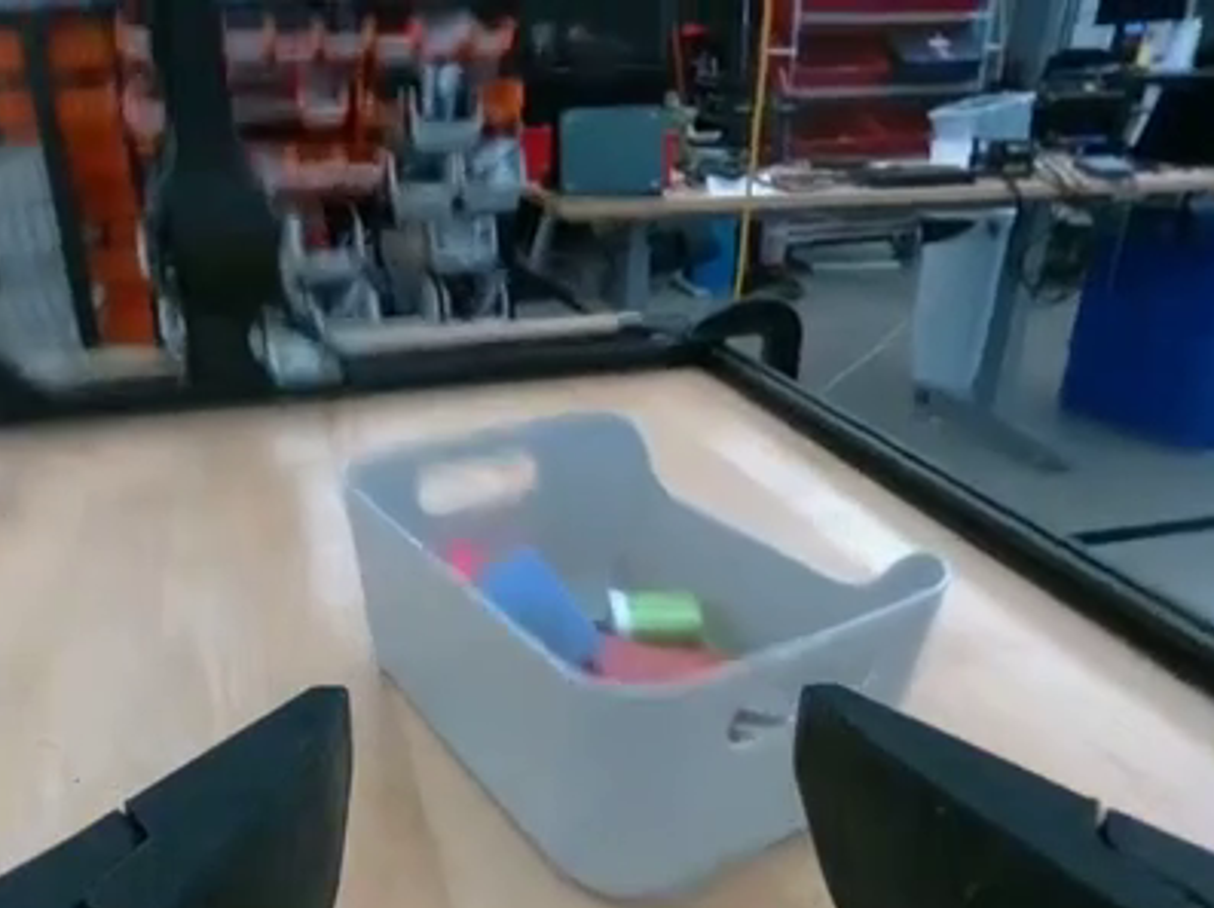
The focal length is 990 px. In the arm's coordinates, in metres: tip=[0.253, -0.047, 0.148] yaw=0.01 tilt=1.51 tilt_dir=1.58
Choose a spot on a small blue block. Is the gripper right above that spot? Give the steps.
Small blue block: at (521, 585)
Where the gripper would land: below the picture
Gap right in the picture ~ 0.005 m
Gap up in the picture ~ 0.257 m
Picture right, in the arm's axes = (cos(yaw), sin(yaw)) = (cos(0.01), sin(0.01)) = (1.000, 0.010)
Picture up, in the arm's axes = (-sin(yaw), cos(yaw)) = (-0.010, 1.000)
Move = gap right * picture right + gap up * picture up = 0.005 * (1.000, 0.010) + 0.257 * (-0.010, 1.000) = (0.002, 0.257) m
New position = tip + move = (0.253, -0.047) + (0.002, 0.257) = (0.255, 0.210) m
Distance to move = sqrt(0.002**2 + 0.257**2) = 0.257 m
Lined up (within 0.02 m)? 0.257 >= 0.02, so no
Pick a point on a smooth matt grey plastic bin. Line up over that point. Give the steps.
Smooth matt grey plastic bin: at (637, 768)
Where the gripper would land: below the picture
Gap right in the picture ~ 0.029 m
Gap up in the picture ~ 0.122 m
Picture right, in the arm's axes = (cos(yaw), sin(yaw)) = (cos(0.01), sin(0.01)) = (1.000, 0.010)
Picture up, in the arm's axes = (-sin(yaw), cos(yaw)) = (-0.010, 1.000)
Move = gap right * picture right + gap up * picture up = 0.029 * (1.000, 0.010) + 0.122 * (-0.010, 1.000) = (0.028, 0.122) m
New position = tip + move = (0.253, -0.047) + (0.028, 0.122) = (0.281, 0.075) m
Distance to move = sqrt(0.028**2 + 0.122**2) = 0.125 m
Lined up before moving (within 0.02 m)? 0.125 >= 0.02, so no
